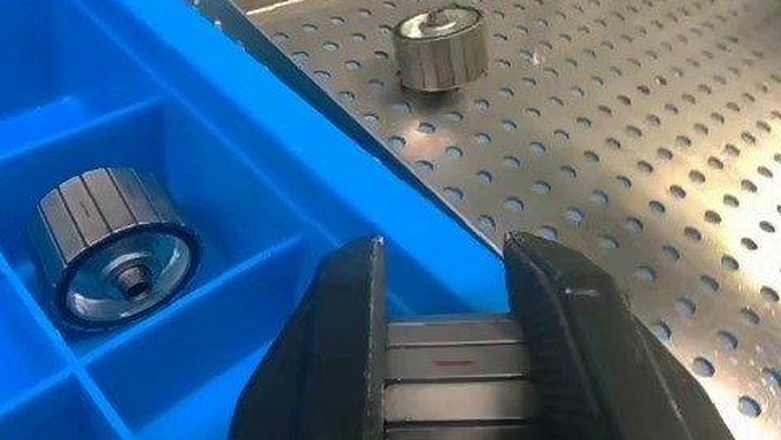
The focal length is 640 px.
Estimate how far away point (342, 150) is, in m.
0.125
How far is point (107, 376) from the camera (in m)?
0.113
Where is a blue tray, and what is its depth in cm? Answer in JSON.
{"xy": [113, 84], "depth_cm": 16.8}
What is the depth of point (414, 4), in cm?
29.3
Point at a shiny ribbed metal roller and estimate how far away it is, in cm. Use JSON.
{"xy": [116, 249], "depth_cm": 13.4}
